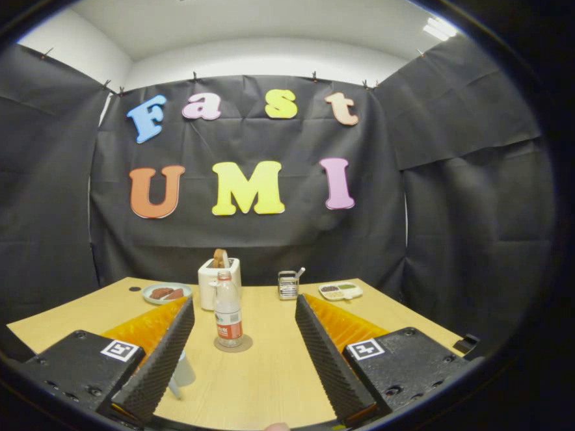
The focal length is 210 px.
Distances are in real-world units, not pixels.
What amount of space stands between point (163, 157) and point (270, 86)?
2.709ft

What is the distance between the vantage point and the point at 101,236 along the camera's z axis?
2.753 feet

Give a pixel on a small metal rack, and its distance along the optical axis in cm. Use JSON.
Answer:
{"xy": [288, 285], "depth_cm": 71.6}

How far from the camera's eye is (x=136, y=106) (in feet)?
3.162

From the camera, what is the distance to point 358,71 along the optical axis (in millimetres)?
1285

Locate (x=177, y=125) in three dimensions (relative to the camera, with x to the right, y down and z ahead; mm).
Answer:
(-590, -592, 986)

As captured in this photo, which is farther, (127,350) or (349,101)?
(349,101)

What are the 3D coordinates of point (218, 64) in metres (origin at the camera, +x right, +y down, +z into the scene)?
(-0.432, -1.310, 1.139)

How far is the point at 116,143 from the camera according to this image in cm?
90.0

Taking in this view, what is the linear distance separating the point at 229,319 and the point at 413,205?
1104 mm

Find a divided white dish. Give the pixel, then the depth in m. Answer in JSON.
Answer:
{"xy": [340, 291], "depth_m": 0.743}

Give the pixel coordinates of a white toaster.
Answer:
(218,277)

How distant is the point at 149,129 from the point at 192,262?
92.5 centimetres

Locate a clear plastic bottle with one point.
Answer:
[228, 316]

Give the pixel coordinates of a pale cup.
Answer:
[183,370]

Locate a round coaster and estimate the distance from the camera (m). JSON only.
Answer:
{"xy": [233, 345], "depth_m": 0.382}

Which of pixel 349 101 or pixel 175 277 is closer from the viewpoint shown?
pixel 175 277

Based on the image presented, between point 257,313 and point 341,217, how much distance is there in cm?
66.1

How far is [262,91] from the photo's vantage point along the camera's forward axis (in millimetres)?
1091

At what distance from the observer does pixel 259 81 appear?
3.603 feet

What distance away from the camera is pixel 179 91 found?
3.327 feet

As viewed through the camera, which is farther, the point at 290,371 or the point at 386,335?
the point at 290,371

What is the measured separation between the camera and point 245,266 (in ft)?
3.049
